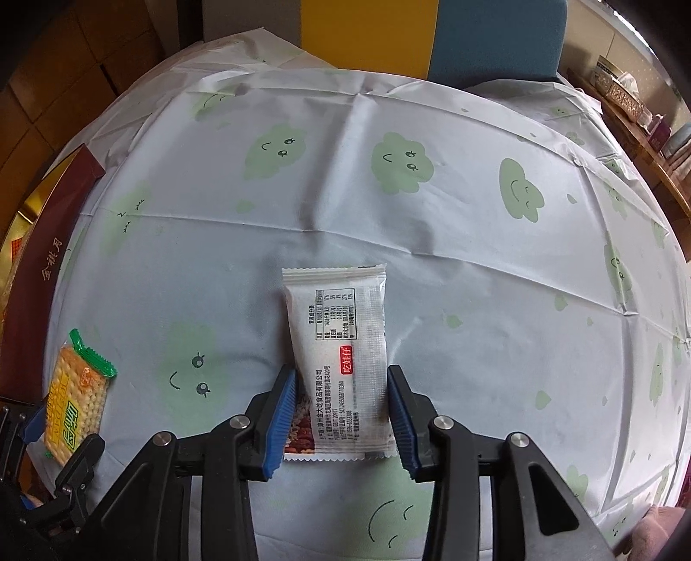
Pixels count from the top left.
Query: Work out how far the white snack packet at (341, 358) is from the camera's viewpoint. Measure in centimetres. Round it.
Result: 11
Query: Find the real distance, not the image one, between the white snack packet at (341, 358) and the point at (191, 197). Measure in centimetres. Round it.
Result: 15
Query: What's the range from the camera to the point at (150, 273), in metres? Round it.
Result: 0.14
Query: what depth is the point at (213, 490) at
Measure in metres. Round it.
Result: 0.05
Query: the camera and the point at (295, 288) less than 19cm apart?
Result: yes
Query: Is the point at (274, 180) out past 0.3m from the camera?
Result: no
